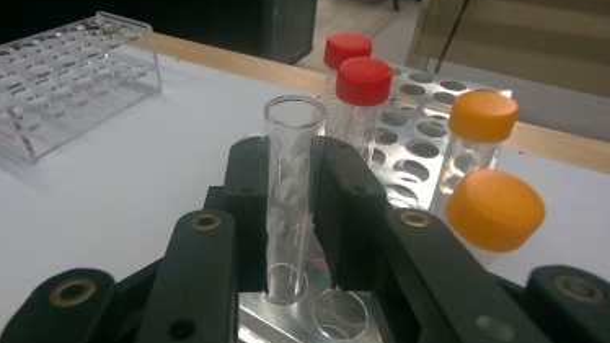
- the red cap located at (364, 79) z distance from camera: 132 millimeters
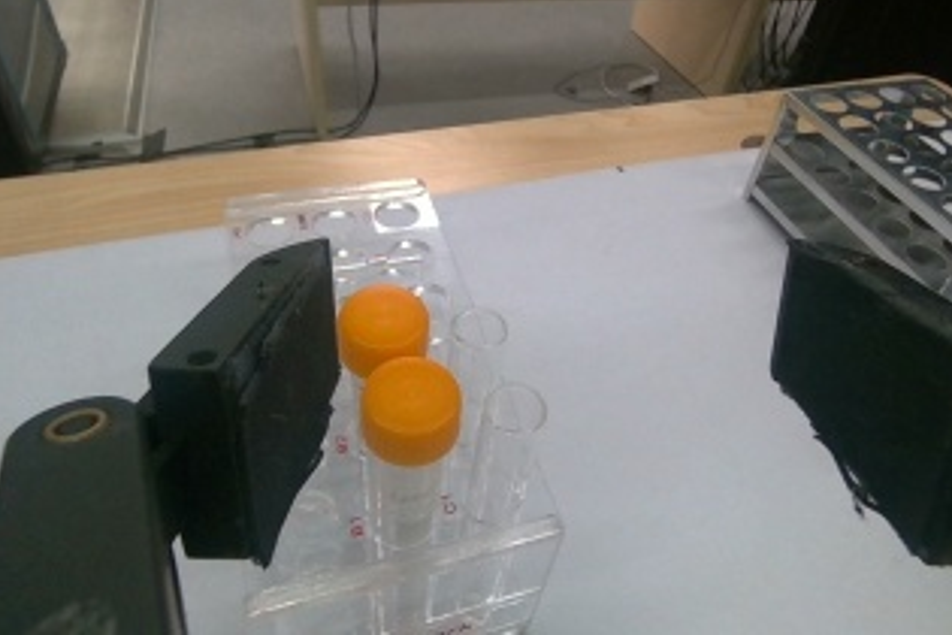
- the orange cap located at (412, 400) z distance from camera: 134 millimeters
